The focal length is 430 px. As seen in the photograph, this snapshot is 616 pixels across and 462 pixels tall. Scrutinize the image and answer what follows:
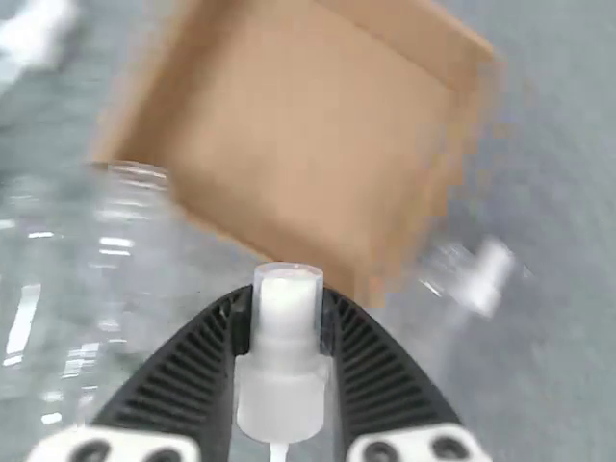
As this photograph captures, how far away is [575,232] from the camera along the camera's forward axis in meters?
0.294

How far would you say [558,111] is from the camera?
315mm

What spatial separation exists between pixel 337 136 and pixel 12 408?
0.835 feet

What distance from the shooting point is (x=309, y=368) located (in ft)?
0.408

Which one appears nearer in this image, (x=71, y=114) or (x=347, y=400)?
(x=347, y=400)

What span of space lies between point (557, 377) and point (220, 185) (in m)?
0.255

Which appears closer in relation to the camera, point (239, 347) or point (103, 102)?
point (239, 347)

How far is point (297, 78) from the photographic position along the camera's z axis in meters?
0.289

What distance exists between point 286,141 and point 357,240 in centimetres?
8.1

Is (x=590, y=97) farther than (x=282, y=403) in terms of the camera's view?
Yes

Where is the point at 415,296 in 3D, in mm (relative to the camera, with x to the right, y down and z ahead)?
(64, 42, 281)

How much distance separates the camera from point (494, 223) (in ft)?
0.955

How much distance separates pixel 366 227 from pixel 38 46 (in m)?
0.223

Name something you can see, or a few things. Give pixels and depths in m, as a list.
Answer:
- box (308,144): 0.289 m

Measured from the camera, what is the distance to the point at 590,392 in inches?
11.48

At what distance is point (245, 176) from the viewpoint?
0.283 metres

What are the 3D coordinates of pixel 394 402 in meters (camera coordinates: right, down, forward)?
(0.016, 0.035, 0.088)

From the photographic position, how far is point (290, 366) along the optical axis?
121 millimetres
